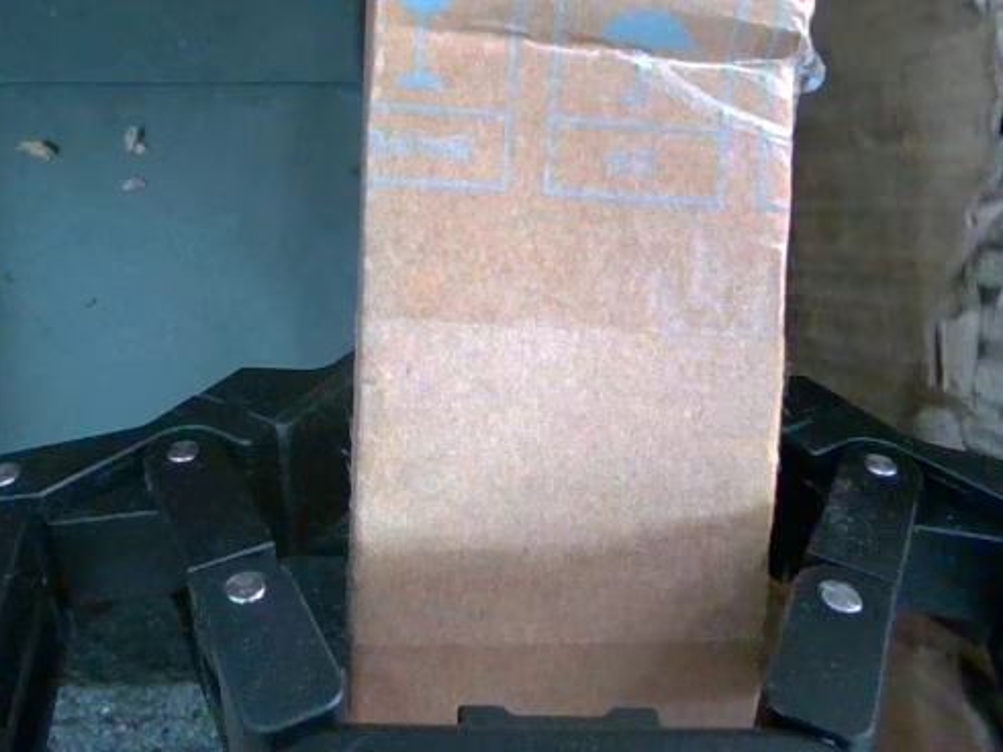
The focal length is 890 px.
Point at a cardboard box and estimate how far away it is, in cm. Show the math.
Pixel: (581, 256)
Opposite edges: (361, 255), (784, 270)
Apparent size = √((784 − 361)² + (270 − 255)²) = 423 px
Real size ≈ 5.2 cm
Distance = focal length × real size / apparent size = 890 × 5.2 / 423 = 10.9 cm
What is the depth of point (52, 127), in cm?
30.4
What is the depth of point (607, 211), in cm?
10.7
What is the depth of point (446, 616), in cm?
11.0
